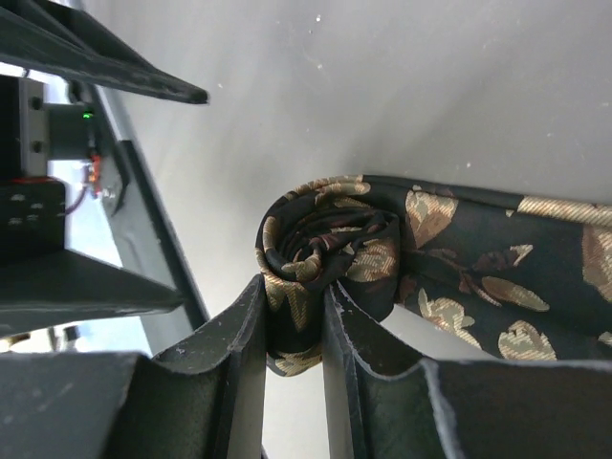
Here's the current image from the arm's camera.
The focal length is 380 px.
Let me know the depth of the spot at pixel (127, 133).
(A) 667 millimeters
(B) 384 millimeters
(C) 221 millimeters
B
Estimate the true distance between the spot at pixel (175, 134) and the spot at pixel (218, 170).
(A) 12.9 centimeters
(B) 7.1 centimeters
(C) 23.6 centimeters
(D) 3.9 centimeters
B
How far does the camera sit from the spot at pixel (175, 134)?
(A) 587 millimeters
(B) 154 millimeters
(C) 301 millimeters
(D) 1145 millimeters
C
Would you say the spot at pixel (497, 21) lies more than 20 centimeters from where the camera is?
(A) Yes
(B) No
B
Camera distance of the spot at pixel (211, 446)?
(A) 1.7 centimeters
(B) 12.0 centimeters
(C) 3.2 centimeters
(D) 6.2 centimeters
D
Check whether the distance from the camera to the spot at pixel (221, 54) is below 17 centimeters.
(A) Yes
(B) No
B
